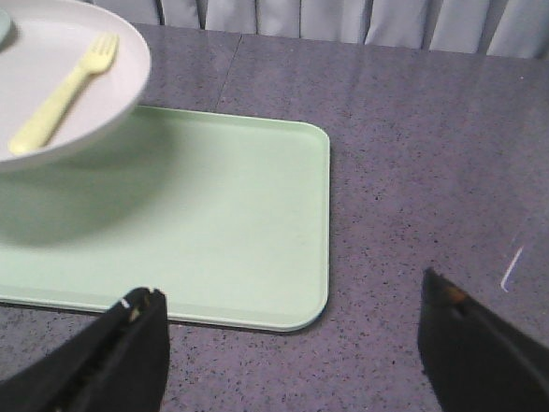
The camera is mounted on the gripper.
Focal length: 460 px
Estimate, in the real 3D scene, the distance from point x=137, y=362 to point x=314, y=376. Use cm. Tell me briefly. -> The distance from point x=137, y=362 to point x=314, y=376 is 24.0 cm.
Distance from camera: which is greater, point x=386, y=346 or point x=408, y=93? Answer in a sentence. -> Of point x=386, y=346 and point x=408, y=93, the more remote from the camera is point x=408, y=93.
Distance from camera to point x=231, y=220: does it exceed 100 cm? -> no
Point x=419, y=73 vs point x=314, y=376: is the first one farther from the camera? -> yes
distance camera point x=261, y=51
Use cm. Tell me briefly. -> The depth at point x=261, y=51 is 66.8 cm.
